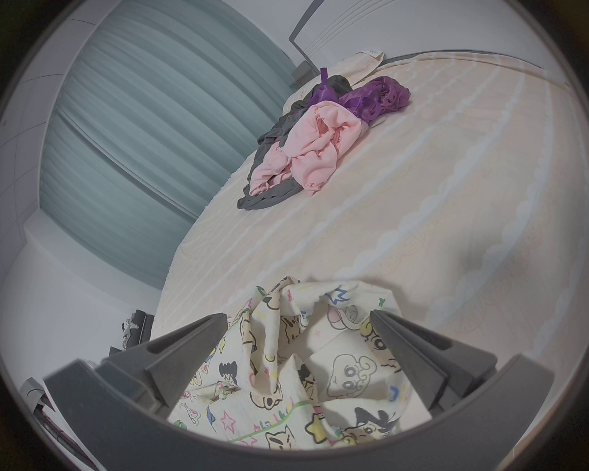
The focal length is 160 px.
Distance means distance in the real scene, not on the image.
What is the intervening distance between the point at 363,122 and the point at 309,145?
0.118 meters

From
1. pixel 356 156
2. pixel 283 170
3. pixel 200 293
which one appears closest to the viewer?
pixel 356 156

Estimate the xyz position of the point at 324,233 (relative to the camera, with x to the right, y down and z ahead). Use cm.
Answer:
(4.0, -0.4, 20.3)

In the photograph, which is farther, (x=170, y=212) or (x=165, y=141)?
(x=170, y=212)

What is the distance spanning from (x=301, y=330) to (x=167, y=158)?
173.3 centimetres

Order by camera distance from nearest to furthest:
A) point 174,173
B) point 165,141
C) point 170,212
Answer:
1. point 165,141
2. point 174,173
3. point 170,212

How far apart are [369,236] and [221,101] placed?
1.570 m

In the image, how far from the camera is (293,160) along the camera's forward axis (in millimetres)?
278

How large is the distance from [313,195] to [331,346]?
0.220m

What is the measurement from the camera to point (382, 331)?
0.074 m

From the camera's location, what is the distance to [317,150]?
0.250 m

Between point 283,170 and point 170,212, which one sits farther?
point 170,212

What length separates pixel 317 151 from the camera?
9.94 inches

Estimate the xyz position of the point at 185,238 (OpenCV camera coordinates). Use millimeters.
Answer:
(-953, 21, 1236)

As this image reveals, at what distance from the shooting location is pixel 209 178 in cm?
136.9

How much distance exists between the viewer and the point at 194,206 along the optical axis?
4.850 feet

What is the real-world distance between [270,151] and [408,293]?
15.32 inches

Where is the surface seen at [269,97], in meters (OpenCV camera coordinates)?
(-0.221, -1.249, 1.130)

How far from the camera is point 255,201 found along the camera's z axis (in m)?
0.382

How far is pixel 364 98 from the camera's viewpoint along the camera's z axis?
22.0cm

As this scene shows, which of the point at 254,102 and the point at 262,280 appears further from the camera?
the point at 254,102

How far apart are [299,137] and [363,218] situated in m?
0.198

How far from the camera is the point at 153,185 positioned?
121.0 cm
